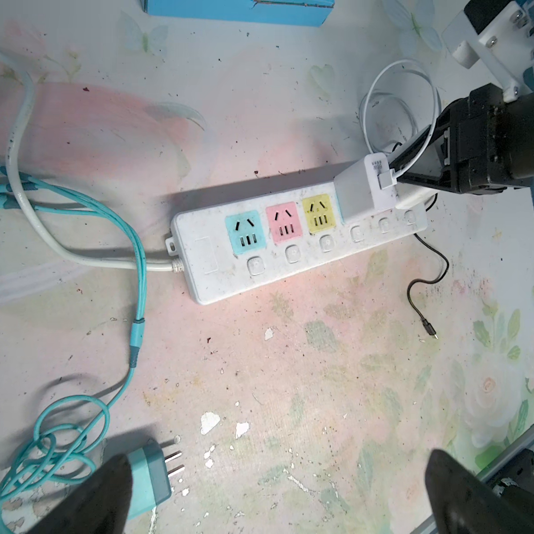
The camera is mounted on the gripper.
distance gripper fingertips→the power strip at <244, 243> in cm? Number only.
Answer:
20.1
